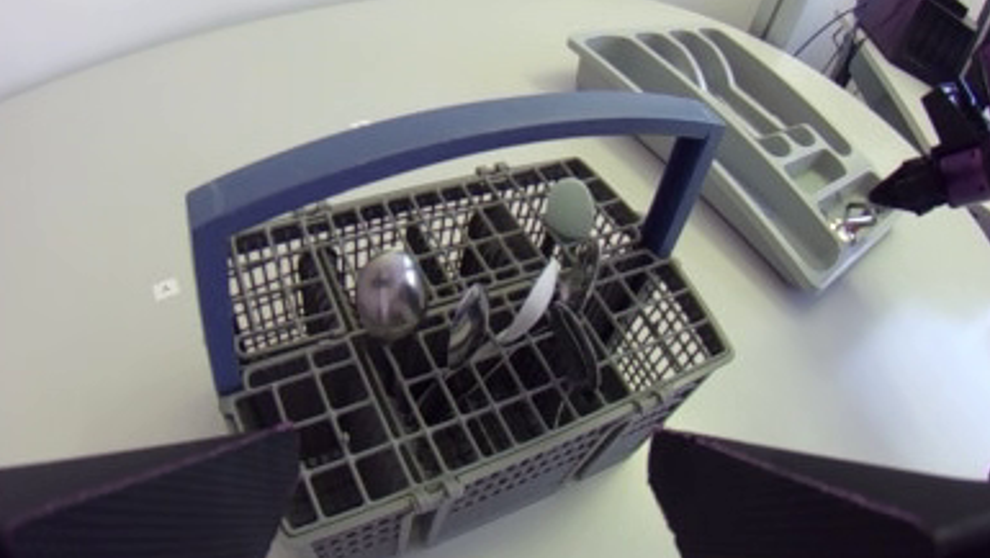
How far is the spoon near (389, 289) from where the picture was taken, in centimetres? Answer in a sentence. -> The spoon near (389, 289) lies at roughly 21.7 centimetres from the camera.
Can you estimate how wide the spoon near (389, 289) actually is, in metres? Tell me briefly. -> Edge to edge, the spoon near (389, 289) spans 0.027 metres.
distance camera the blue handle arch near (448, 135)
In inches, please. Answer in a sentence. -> The camera sees the blue handle arch near (448, 135) at a depth of 6.7 inches.
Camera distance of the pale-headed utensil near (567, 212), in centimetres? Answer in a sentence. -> The pale-headed utensil near (567, 212) has a depth from the camera of 28.0 centimetres.
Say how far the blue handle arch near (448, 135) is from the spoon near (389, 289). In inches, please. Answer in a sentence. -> The distance separating the blue handle arch near (448, 135) and the spoon near (389, 289) is roughly 2.8 inches.
